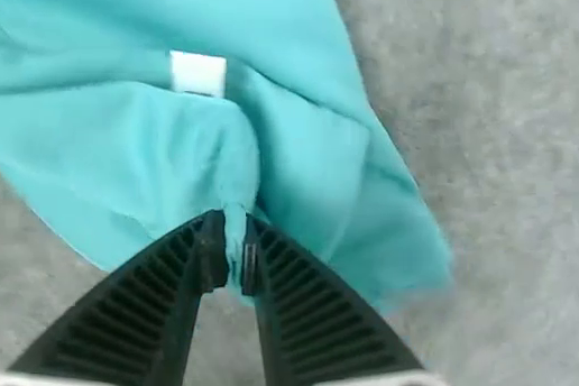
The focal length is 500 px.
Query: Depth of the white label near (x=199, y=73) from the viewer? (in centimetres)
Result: about 14.9 cm
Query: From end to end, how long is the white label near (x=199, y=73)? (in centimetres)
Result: about 1.6 cm
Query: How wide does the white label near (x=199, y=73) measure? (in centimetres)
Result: about 1.2 cm
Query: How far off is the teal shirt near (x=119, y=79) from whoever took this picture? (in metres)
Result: about 0.148 m
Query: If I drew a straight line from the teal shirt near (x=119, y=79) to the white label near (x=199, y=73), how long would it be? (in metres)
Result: about 0.023 m
